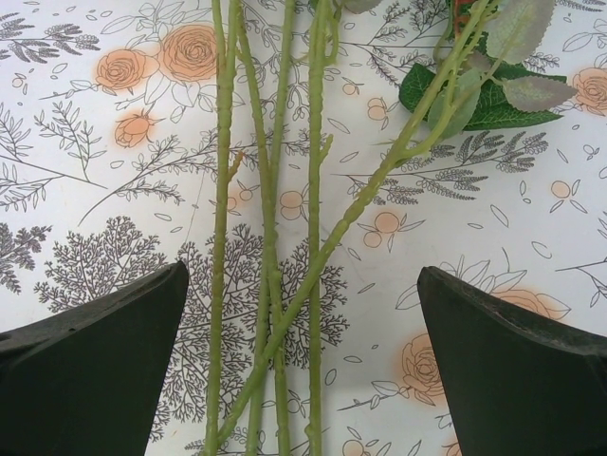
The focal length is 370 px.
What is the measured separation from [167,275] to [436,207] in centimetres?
12.7

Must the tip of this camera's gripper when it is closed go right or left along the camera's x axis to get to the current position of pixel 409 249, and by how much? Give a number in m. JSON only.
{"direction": "right", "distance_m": 0.051}

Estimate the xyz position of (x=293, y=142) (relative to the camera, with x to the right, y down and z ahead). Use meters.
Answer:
(-0.006, -0.043, 0.192)

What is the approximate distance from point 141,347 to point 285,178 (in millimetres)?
105

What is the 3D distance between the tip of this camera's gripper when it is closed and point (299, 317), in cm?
3.0

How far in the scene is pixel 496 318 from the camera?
0.091 m

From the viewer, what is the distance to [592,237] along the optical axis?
179 millimetres

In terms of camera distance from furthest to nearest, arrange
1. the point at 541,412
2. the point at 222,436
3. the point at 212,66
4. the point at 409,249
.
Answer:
the point at 212,66 > the point at 409,249 > the point at 222,436 > the point at 541,412

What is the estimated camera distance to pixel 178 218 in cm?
18.2

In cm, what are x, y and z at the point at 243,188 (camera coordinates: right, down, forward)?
(-3.1, -1.9, 18.6)

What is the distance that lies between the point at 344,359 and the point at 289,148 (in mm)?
105

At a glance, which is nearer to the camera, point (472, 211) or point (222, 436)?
point (222, 436)

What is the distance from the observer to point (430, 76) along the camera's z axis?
187mm

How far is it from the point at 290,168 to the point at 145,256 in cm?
8.2

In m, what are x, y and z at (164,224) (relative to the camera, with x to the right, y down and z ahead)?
(-0.069, -0.001, 0.181)

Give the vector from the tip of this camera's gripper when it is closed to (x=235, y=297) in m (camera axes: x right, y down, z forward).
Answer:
(-0.030, 0.014, 0.023)

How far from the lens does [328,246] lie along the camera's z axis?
174 mm

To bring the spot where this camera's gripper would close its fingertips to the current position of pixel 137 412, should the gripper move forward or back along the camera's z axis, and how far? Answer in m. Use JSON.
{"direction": "back", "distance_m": 0.041}

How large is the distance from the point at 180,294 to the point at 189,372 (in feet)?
0.140

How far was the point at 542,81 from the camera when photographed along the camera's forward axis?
16.5 cm

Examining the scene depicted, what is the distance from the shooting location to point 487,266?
0.575 feet

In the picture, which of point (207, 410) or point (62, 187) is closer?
point (207, 410)

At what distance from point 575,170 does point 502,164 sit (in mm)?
37

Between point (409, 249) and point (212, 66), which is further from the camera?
point (212, 66)

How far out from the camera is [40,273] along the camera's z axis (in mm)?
176

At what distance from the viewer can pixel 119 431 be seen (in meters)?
0.098

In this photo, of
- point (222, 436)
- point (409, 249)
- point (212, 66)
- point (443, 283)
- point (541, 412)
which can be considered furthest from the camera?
point (212, 66)
